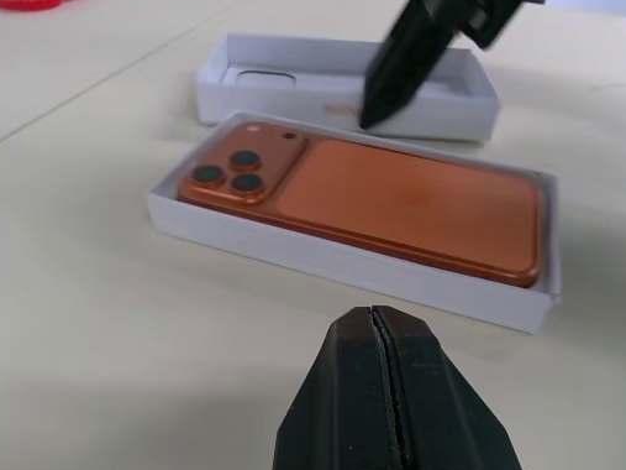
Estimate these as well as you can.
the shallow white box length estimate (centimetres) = 17.5
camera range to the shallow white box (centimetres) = 20.6
